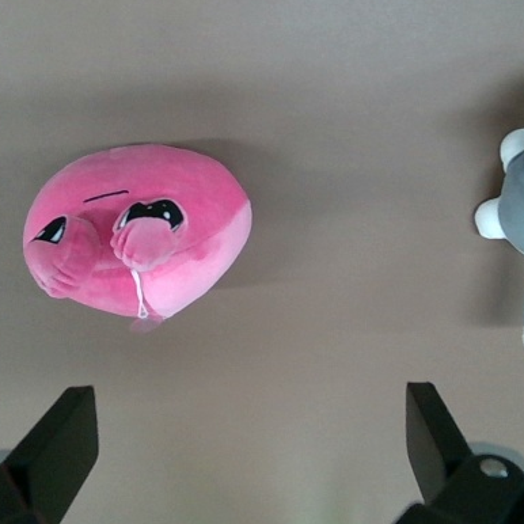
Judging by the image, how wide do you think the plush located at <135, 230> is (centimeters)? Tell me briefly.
Somewhere near 15.8 centimetres.

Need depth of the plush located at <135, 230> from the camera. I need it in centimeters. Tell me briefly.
Roughly 33.5 centimetres.

